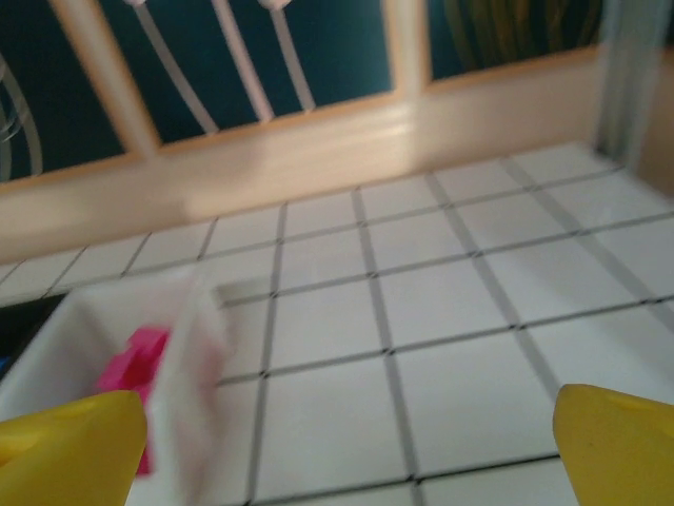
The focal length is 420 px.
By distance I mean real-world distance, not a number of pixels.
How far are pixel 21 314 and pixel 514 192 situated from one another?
1.645 feet

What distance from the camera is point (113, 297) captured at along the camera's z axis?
0.34 metres

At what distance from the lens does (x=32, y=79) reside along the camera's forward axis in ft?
1.59

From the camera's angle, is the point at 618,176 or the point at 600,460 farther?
the point at 618,176

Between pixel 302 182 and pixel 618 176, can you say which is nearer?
pixel 618 176

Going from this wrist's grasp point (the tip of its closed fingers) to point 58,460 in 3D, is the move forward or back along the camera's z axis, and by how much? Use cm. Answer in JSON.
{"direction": "back", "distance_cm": 2.6}

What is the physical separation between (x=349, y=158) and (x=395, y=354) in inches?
12.45

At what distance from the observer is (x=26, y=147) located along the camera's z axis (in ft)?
1.73

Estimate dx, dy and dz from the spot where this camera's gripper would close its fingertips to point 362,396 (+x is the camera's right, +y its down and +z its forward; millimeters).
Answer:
(16, 64, 202)

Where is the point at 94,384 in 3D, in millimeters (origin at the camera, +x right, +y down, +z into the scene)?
(-195, 102, 332)

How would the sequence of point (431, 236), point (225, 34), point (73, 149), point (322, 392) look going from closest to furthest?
point (322, 392)
point (431, 236)
point (225, 34)
point (73, 149)

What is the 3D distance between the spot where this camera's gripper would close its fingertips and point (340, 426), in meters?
0.20

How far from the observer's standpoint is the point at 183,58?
1.583 ft

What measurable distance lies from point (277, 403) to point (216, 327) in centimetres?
7.7

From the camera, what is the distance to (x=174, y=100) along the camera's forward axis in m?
0.51

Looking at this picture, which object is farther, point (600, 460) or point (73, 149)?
point (73, 149)

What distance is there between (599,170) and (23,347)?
584mm

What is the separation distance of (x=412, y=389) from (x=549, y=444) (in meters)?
0.09

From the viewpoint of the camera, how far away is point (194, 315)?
0.29m

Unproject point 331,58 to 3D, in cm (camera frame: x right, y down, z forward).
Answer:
(-0.6, -23.6, 49.1)

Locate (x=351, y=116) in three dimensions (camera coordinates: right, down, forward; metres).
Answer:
(0.019, -0.179, 0.529)

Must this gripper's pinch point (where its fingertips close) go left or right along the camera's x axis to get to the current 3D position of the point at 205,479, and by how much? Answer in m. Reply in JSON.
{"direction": "left", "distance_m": 0.087}

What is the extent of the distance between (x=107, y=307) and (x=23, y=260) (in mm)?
380

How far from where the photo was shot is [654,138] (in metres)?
0.49

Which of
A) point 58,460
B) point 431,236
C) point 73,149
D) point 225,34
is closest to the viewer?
point 58,460

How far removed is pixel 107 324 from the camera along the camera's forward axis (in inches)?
13.91

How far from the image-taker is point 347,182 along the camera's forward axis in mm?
576
